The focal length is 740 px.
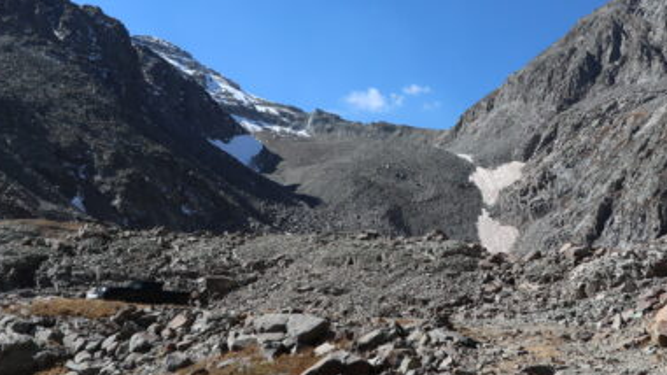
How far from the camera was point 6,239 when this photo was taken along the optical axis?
59.4m

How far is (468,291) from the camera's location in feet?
132

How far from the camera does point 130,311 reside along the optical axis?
35295 mm

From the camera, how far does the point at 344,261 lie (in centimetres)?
5010

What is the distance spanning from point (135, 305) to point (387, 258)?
17.5 m

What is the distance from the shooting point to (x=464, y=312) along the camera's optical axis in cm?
3587

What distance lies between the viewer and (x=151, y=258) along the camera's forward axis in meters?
57.1

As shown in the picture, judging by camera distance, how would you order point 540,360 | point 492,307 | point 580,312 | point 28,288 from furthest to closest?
point 28,288, point 492,307, point 580,312, point 540,360

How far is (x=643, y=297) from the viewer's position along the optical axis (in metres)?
27.5

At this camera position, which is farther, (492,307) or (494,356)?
(492,307)

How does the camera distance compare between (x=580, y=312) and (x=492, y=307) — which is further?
(x=492, y=307)

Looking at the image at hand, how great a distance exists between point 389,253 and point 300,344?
2401 cm

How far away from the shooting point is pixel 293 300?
4445 centimetres

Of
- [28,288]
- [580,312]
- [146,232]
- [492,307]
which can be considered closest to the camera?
[580,312]

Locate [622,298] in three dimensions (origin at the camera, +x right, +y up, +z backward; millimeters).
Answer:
(11999, -4635, -29438)

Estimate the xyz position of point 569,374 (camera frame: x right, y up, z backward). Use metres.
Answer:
(6.75, -5.32, -20.43)

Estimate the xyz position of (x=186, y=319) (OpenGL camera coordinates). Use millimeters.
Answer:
(-6003, -5500, -31841)

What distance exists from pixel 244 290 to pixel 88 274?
38.3 feet

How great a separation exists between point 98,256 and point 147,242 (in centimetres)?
451

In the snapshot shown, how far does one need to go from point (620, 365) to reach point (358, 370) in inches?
310

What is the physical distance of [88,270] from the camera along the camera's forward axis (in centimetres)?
5334

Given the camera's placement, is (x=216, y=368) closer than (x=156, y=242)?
Yes

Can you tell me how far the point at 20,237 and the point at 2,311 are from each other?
23.4 m
